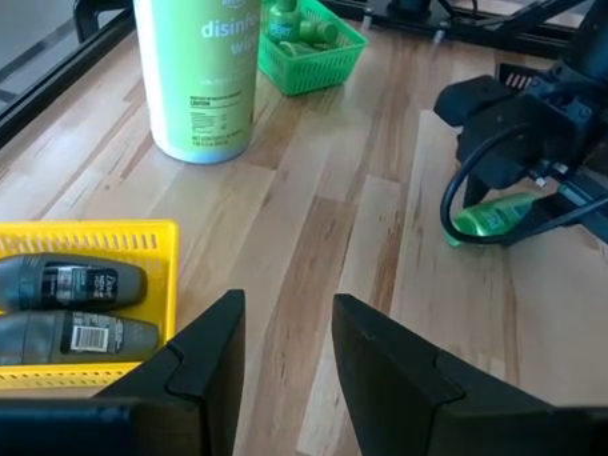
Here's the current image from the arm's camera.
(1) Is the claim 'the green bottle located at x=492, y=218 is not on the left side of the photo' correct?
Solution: Yes
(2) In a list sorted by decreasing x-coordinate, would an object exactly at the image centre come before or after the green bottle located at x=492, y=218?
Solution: After
